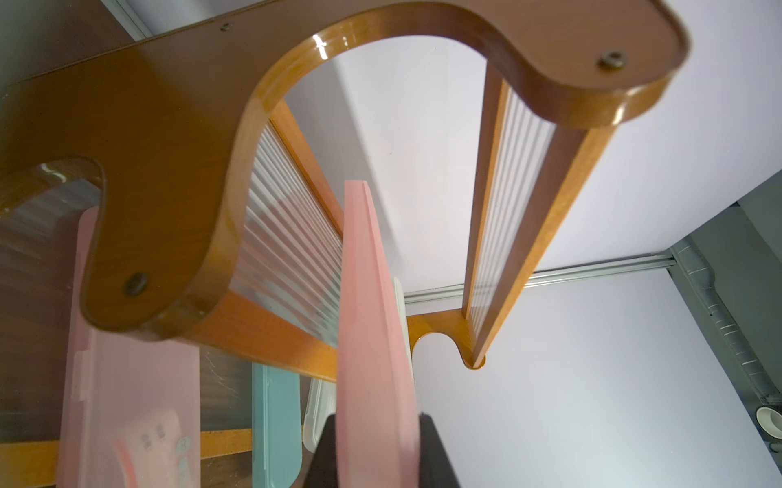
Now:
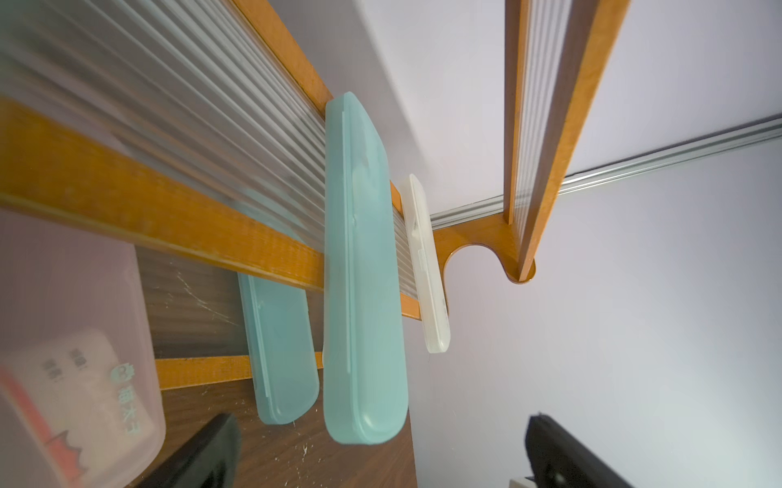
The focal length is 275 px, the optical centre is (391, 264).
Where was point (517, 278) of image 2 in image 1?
[471, 365]
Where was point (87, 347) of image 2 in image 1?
[166, 423]
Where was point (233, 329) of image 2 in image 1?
[239, 404]
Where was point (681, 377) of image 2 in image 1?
[598, 456]
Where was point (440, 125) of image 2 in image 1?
[414, 231]
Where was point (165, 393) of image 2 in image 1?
hidden
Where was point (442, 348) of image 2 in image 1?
hidden
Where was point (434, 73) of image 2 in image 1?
[414, 200]
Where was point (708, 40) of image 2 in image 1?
[591, 208]
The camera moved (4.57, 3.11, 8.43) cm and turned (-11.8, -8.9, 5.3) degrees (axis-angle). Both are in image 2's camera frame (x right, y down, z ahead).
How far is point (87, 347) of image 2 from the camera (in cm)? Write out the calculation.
Match in image 1: (166, 423)
Lens distortion: small, but non-square pixels can throw off triangulation
Estimated depth ≈ 14.5 cm
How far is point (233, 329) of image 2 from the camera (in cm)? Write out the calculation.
Match in image 1: (239, 404)
Lens distortion: small, but non-square pixels can throw off triangulation
Estimated depth ≈ 26.6 cm
